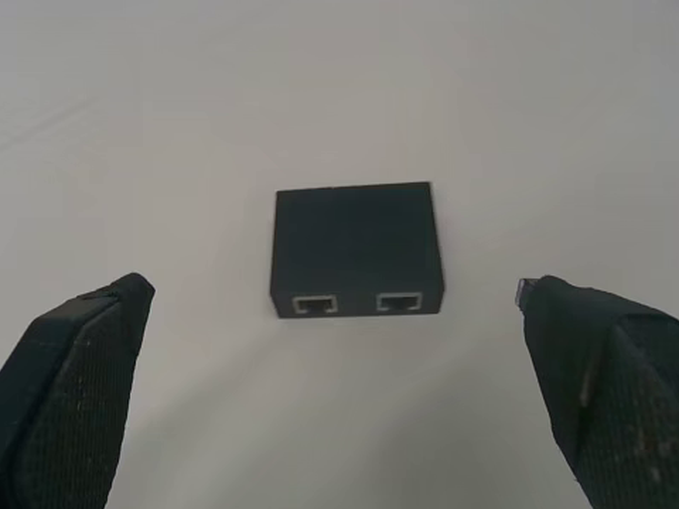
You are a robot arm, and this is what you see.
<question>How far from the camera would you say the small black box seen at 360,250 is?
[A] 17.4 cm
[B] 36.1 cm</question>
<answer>[A]</answer>
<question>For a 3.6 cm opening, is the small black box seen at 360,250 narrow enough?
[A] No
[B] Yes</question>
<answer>[A]</answer>
